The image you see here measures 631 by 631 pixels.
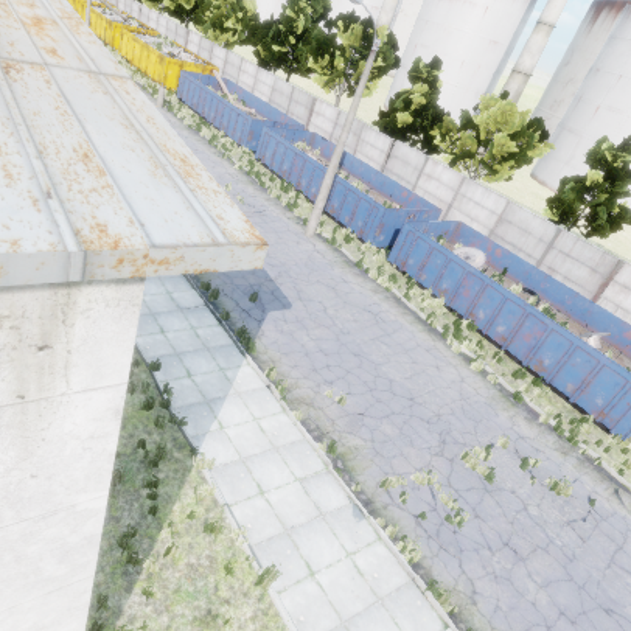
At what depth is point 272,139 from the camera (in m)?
30.5

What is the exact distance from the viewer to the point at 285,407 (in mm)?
13859

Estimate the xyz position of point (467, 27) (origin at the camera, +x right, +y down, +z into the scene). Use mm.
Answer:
(17912, -34795, 60942)

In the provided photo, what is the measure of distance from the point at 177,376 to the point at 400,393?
23.3 ft

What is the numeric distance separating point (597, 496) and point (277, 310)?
11.2 metres

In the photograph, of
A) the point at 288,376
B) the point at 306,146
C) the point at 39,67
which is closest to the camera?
the point at 39,67

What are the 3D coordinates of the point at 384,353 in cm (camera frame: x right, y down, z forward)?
(235, 131, 1804)

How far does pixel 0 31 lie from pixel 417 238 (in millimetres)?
20487

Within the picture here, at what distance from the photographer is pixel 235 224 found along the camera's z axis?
3170mm

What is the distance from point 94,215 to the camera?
2649 mm

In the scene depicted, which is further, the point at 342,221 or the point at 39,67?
the point at 342,221

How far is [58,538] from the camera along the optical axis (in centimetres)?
436

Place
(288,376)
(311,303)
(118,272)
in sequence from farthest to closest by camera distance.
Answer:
(311,303), (288,376), (118,272)

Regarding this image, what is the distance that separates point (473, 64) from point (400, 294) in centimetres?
5331

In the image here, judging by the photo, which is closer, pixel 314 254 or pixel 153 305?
pixel 153 305

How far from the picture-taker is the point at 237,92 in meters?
40.2

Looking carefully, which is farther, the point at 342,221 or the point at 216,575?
the point at 342,221

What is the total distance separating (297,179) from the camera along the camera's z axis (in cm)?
2903

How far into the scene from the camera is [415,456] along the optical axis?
14248 mm

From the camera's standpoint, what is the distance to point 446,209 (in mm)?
30088

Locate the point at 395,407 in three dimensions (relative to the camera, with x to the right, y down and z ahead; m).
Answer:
(2.36, 2.80, 15.70)

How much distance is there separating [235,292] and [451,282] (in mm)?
9736

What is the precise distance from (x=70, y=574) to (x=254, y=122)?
1226 inches
